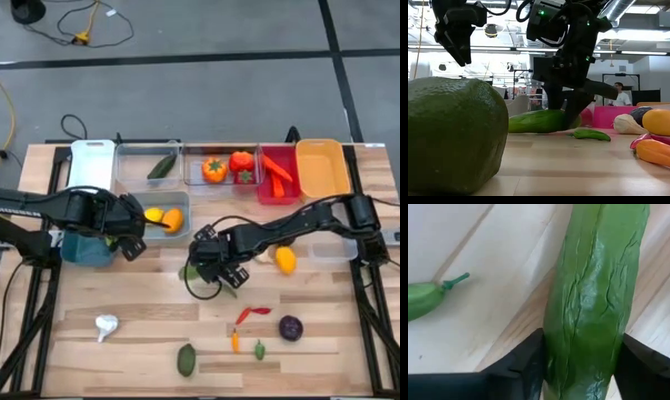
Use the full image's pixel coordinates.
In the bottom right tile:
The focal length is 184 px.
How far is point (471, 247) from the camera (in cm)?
9.8
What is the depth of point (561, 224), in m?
0.109
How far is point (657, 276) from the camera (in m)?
0.139
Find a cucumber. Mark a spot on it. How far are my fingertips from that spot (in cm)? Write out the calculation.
Where the fingertips would meet: at (576, 336), depth ≈ 10.9 cm
Cucumber: at (593, 310), depth ≈ 8.0 cm
Ahead = object depth - fingertip depth = 8.0 - 10.9 = -2.9 cm
Right of the fingertips ≈ 0.5 cm
Down from the fingertips ≈ -1.6 cm
Distance = sqrt(ahead^2 + right^2 + down^2) = sqrt((-2.9)^2 + 0.5^2 + (-1.6)^2) = 3.3 cm
